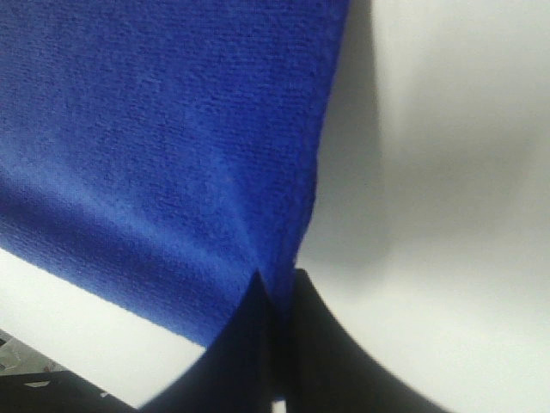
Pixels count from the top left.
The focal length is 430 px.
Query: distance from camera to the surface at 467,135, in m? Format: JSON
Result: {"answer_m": 0.102}
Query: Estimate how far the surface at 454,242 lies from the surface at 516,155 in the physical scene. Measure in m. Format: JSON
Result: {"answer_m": 0.030}
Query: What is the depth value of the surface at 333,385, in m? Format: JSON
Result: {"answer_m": 0.067}
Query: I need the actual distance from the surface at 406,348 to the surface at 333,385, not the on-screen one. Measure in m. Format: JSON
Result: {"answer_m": 0.090}
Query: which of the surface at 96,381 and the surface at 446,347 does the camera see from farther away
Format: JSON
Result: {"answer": "surface at 96,381"}
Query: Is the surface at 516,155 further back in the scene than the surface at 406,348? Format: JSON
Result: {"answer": false}
